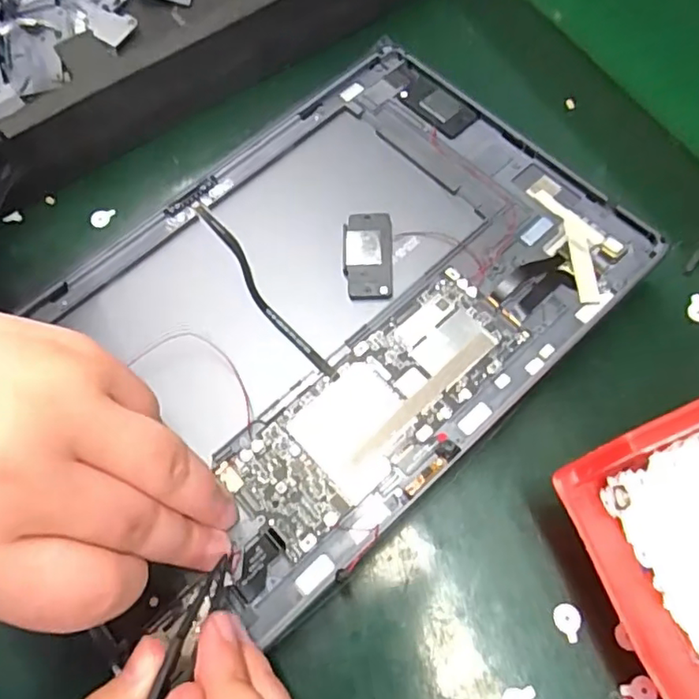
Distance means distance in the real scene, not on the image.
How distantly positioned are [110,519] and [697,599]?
199 mm

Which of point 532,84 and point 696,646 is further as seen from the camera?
point 532,84

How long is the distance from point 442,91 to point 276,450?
7.28 inches

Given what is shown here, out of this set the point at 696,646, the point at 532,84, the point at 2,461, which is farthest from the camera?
the point at 532,84

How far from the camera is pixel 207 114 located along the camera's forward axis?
12.88 inches

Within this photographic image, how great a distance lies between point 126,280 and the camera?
261 mm

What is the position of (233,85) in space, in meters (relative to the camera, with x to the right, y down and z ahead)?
(-0.064, -0.145, 0.326)

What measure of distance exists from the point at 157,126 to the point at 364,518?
0.233 meters

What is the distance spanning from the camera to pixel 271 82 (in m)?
0.336

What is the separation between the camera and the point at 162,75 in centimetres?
29.5

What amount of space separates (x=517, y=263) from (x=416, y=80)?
0.354 feet

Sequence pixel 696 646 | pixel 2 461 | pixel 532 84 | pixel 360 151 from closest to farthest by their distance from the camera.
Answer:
pixel 2 461, pixel 696 646, pixel 360 151, pixel 532 84

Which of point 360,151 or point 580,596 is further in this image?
point 360,151

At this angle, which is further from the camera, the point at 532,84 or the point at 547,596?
the point at 532,84

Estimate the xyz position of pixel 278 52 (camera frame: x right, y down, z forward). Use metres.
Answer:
(-0.039, -0.163, 0.325)

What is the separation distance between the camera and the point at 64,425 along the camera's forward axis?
6.07 inches

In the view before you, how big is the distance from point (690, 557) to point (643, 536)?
0.018m

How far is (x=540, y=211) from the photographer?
25.6cm

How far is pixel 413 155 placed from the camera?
27.4cm

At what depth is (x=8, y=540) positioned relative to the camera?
146 millimetres

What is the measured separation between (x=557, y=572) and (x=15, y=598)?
17.9 cm

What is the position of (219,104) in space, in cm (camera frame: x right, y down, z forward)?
(-7.2, -13.6, 32.9)

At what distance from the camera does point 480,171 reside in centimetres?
26.5
